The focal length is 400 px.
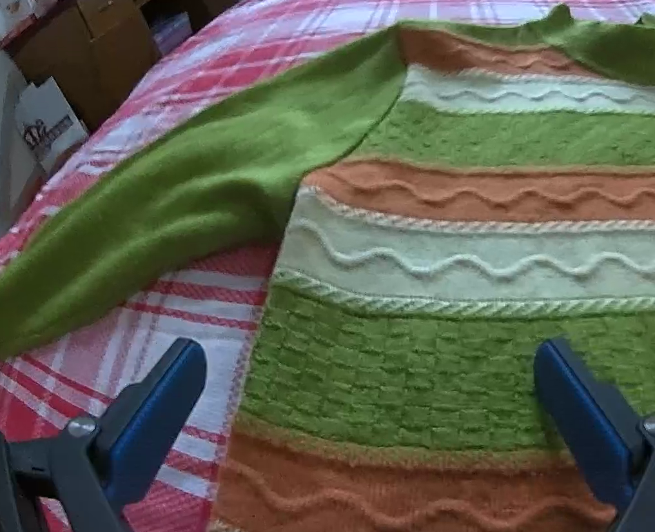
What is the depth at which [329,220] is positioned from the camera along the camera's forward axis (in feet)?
0.52

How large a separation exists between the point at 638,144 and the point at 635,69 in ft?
0.31

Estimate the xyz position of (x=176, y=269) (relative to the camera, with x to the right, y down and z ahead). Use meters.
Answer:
(-0.074, 0.003, 0.184)

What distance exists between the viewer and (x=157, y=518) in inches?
4.65

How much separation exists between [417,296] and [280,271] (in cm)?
5.1

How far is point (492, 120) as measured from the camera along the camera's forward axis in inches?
7.49

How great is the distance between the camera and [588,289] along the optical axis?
12.1 cm

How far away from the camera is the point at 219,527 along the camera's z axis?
10.3 centimetres

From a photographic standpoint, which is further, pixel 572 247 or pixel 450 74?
pixel 450 74

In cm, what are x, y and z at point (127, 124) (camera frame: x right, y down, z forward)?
(-18.8, -12.4, 31.4)

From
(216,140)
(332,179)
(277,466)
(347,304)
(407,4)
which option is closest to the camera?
(277,466)

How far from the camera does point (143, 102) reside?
13.46 inches

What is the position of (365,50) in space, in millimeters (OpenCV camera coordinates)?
(24, -152, 248)

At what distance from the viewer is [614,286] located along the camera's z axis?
118 millimetres

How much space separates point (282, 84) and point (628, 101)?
233 millimetres

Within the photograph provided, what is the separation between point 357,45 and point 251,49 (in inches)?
5.84

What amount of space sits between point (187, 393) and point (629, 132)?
23.2 cm

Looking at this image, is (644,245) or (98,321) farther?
(98,321)

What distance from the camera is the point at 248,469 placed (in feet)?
0.37

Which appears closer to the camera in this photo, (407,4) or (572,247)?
(572,247)

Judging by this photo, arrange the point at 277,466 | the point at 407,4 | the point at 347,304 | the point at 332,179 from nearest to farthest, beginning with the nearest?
the point at 277,466
the point at 347,304
the point at 332,179
the point at 407,4

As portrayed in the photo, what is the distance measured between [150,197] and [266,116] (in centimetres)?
8.6

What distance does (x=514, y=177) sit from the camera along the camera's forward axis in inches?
6.31
